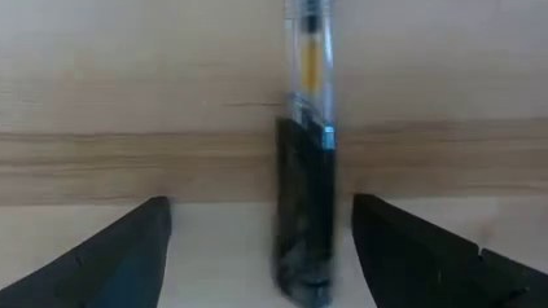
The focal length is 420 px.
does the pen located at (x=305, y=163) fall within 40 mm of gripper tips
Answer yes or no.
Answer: yes
